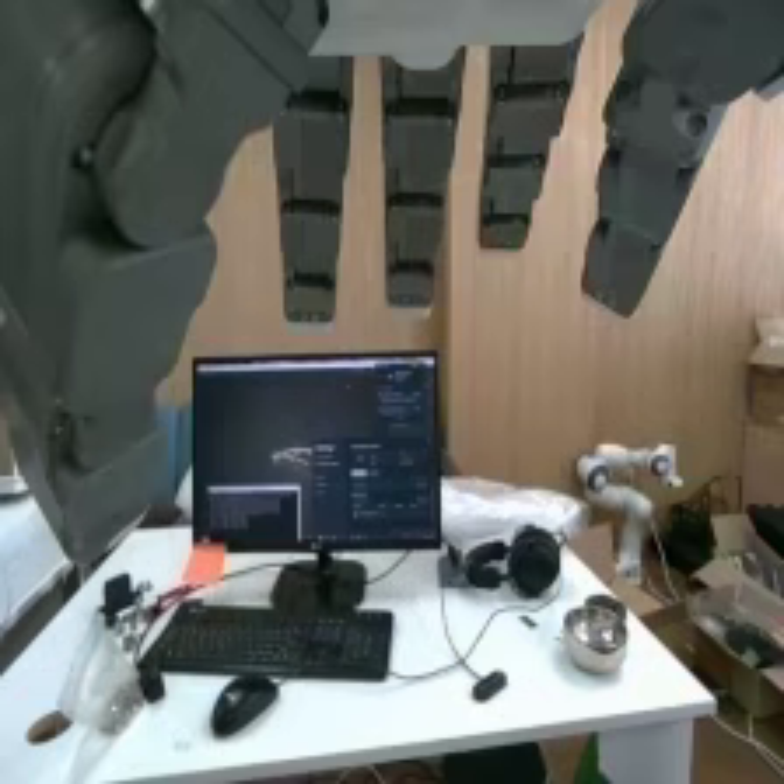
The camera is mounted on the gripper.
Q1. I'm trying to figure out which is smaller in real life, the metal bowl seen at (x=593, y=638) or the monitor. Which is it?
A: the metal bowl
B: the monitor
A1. A

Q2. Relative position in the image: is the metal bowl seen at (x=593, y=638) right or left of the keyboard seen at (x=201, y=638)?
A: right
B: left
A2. A

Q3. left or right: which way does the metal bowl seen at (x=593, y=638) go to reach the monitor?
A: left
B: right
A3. A

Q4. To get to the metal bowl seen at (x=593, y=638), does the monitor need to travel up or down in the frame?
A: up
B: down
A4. B

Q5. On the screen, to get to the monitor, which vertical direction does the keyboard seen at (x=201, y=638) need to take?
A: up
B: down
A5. A

